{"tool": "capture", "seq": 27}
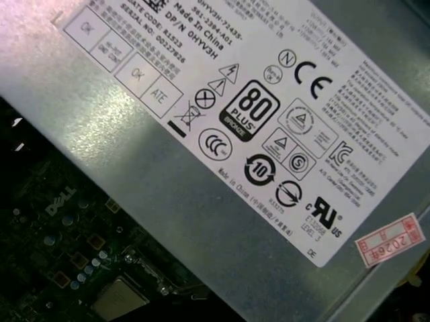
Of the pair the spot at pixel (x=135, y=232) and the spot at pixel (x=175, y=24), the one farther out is the spot at pixel (x=135, y=232).
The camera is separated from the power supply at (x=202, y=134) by 5.8 centimetres.
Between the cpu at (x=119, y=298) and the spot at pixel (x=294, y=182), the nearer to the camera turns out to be the spot at pixel (x=294, y=182).
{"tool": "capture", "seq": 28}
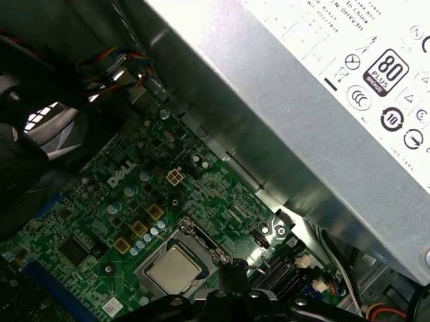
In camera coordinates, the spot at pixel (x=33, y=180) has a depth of 12.4 centimetres.
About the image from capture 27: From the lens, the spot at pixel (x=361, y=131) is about 6.0 centimetres away.
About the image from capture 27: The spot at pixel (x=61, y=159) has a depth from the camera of 19.5 centimetres.
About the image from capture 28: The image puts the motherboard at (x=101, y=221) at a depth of 21.0 centimetres.
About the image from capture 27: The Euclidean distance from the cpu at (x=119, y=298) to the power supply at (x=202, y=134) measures 18.2 centimetres.
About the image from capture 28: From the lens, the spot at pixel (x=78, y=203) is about 21.0 centimetres away.
